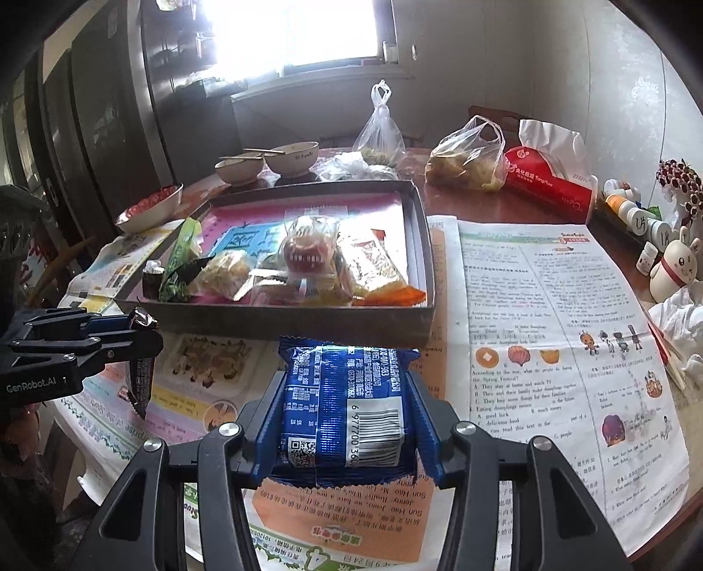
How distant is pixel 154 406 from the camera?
6.39 inches

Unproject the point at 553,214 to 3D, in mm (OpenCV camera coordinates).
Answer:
(330, -150, 324)

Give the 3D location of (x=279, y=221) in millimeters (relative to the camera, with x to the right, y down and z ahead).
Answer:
(-88, -110, 323)

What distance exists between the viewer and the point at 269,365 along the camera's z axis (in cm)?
18.7

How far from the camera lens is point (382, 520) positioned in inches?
4.28

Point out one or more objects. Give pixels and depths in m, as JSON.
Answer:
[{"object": "red tissue pack", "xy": [548, 182], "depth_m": 0.311}, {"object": "blue foil snack pack", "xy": [345, 404], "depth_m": 0.101}]

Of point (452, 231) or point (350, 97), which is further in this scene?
point (350, 97)

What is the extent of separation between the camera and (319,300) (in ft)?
0.626

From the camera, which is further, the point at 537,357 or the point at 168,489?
the point at 537,357

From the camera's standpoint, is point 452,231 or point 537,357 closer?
point 537,357

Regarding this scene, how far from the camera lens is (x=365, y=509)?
114 millimetres

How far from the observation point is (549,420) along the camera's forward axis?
131mm

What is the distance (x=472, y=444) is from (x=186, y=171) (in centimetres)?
120.1

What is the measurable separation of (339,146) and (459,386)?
1328 millimetres

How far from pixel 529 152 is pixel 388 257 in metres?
0.386

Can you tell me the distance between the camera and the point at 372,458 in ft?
0.284

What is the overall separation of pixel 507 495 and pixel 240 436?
0.146 meters

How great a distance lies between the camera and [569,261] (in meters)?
0.231
